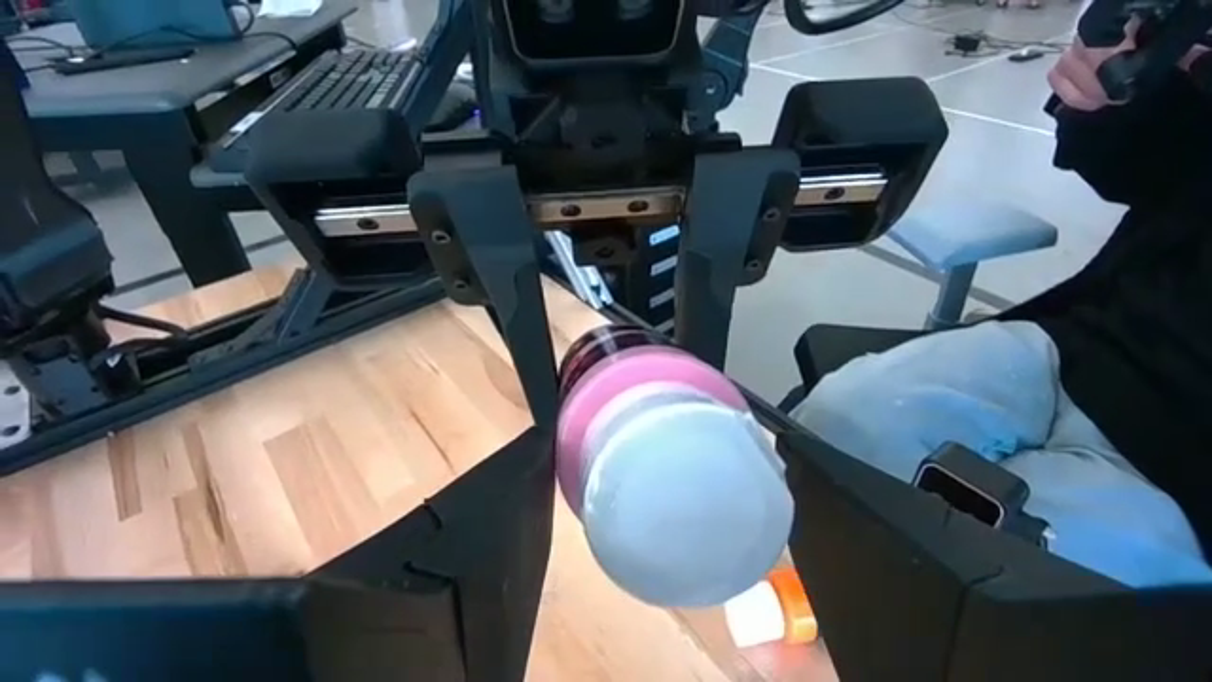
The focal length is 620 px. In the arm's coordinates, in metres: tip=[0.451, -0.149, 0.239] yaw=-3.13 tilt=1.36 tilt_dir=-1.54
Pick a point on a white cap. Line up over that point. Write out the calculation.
White cap: pixel (688, 495)
Spot straight below the gripper: (667, 453)
Offset right in the image ≈ 0.001 m
Offset up in the image ≈ -0.027 m
Image right, in the arm's axes = (cos(yaw), sin(yaw)) = (cos(-3.13), sin(-3.13)) = (-1.000, -0.012)
Image up, in the arm's axes = (-sin(yaw), cos(yaw)) = (0.012, -1.000)
Move = offset right · image right + offset up · image up = 0.001 · (-1.000, -0.012) + (-0.027) · (0.012, -1.000) = (-0.001, 0.027) m
New position = tip + move = (0.451, -0.149) + (-0.001, 0.027) = (0.450, -0.122) m
Distance to move = √((-0.001)² + 0.027²) = 0.027 m
Lined up before the move (within 0.02 m)? 0.027 ≥ 0.02, so no
